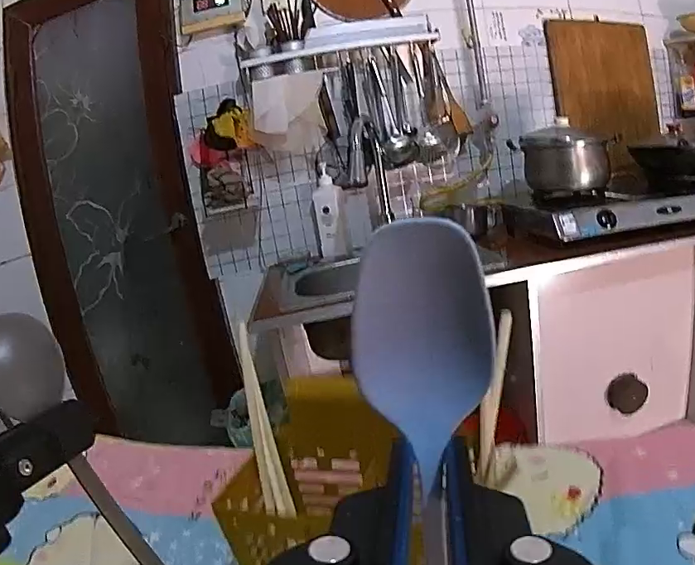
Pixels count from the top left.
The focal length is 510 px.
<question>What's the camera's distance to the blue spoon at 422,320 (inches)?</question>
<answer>3.7in</answer>
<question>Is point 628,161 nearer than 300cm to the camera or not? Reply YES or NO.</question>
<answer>YES</answer>
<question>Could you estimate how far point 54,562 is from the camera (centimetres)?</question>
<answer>37.8cm</answer>
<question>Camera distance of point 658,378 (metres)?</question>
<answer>1.254m</answer>
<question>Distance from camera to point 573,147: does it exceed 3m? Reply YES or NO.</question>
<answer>NO</answer>
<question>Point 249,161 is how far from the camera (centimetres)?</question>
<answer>152.8cm</answer>
